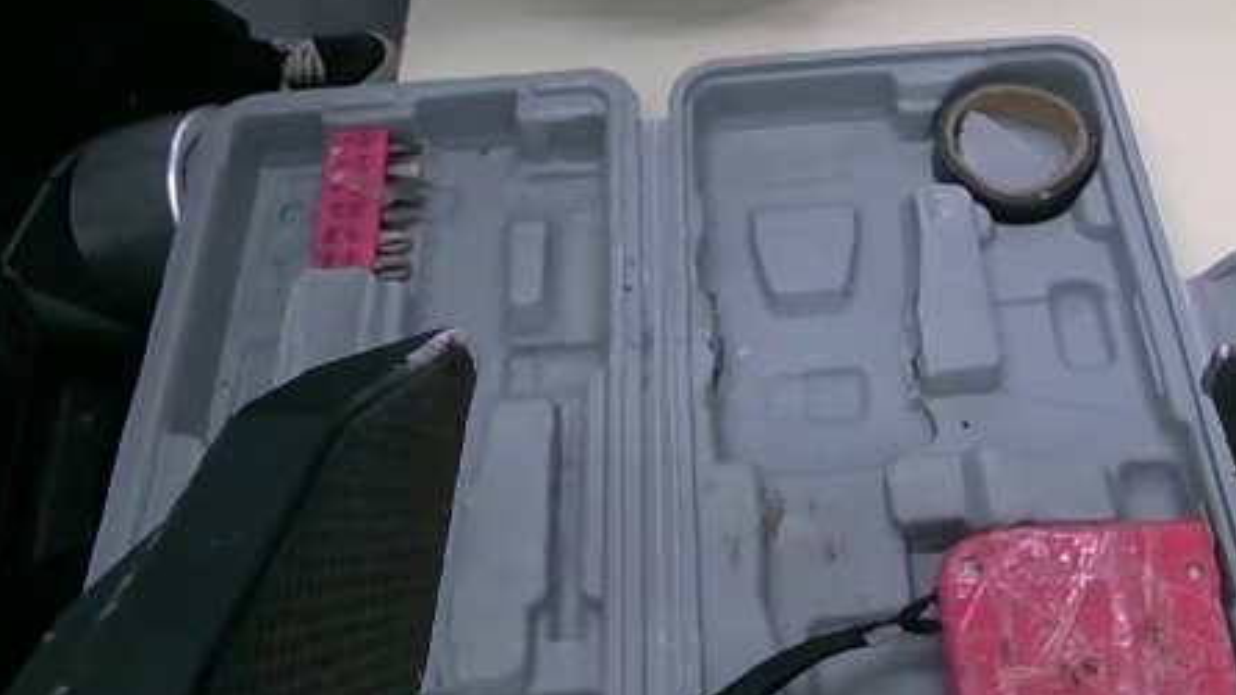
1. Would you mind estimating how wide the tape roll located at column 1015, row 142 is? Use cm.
~4.4 cm
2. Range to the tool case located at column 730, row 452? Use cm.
~25.5 cm
